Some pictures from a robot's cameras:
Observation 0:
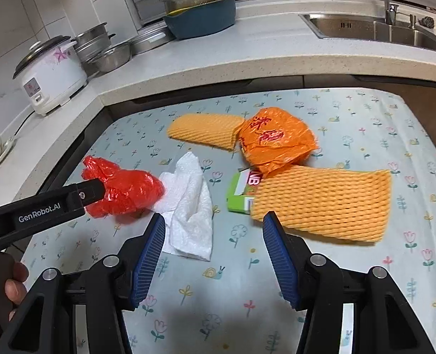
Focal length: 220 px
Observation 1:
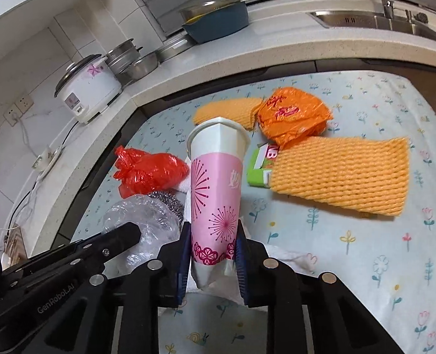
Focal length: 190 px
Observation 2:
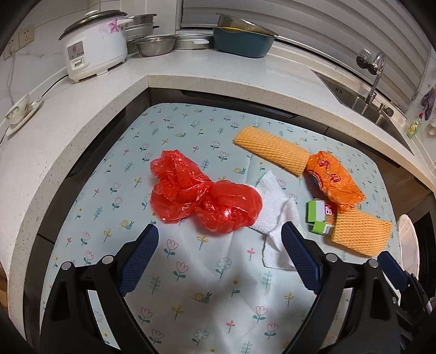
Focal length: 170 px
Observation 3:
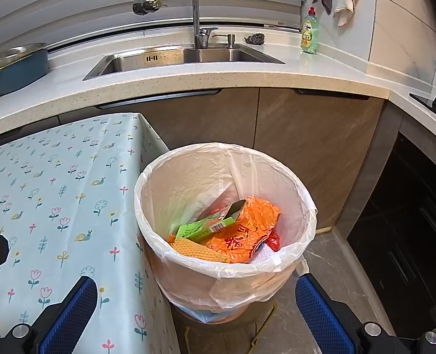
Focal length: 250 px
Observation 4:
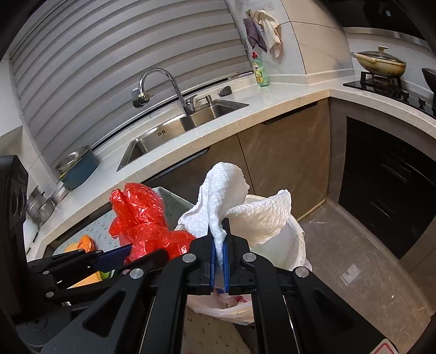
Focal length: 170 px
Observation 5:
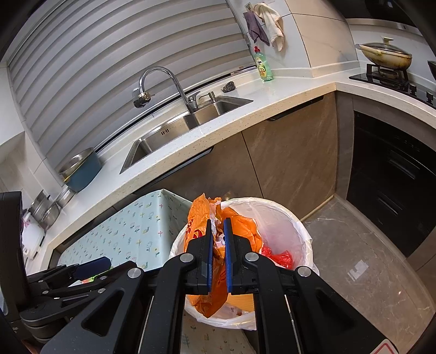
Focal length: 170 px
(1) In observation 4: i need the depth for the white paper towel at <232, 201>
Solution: The white paper towel at <232, 201> lies at roughly 14.0 centimeters from the camera.
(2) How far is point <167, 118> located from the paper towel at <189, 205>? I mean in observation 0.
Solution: In the real scene, point <167, 118> and the paper towel at <189, 205> are separated by 26.9 centimeters, point to point.
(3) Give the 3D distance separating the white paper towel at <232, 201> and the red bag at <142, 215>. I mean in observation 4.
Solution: The actual distance between the white paper towel at <232, 201> and the red bag at <142, 215> is close to 10.5 centimeters.
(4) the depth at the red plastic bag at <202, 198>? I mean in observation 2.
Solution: The depth at the red plastic bag at <202, 198> is 18.6 centimeters.
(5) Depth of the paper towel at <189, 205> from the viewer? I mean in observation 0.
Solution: The depth at the paper towel at <189, 205> is 23.0 centimeters.
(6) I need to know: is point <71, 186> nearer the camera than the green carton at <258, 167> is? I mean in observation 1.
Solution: No.
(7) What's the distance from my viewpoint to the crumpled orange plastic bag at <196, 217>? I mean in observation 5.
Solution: The range from the camera to the crumpled orange plastic bag at <196, 217> is 14.1 centimeters.
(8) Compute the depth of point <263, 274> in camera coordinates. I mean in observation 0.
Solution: Looking through the camera, point <263, 274> is about 18.9 centimeters away.
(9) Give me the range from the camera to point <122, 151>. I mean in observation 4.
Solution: The range from the camera to point <122, 151> is 80.7 centimeters.
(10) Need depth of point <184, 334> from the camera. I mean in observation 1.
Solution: The depth at point <184, 334> is 13.8 centimeters.
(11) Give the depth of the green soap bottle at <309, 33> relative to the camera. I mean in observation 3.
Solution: The camera is separated from the green soap bottle at <309, 33> by 88.9 centimeters.
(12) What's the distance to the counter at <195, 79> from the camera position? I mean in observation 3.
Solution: The estimated depth of the counter at <195, 79> from the camera is 53.9 centimeters.
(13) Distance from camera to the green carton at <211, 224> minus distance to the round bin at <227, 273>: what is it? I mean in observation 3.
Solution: How much farther the green carton at <211, 224> is than the round bin at <227, 273> from the camera: 15.0 centimeters.
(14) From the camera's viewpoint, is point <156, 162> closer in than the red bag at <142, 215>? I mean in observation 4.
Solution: No.
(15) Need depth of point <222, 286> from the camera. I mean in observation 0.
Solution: The distance from the camera to point <222, 286> is 19.1 centimeters.
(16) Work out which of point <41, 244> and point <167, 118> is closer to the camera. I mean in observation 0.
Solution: Checking point <41, 244> against point <167, 118>, the one with less depth is point <41, 244>.
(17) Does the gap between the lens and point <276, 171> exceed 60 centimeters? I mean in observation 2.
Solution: No.
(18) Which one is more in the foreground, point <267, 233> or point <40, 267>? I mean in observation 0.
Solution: Between point <267, 233> and point <40, 267>, the one more in the foreground is point <267, 233>.
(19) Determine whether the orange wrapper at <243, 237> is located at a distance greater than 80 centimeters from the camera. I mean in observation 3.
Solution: No.
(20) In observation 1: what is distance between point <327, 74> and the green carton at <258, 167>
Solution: The estimated distance from the green carton at <258, 167> to point <327, 74> is 27.4 centimeters.
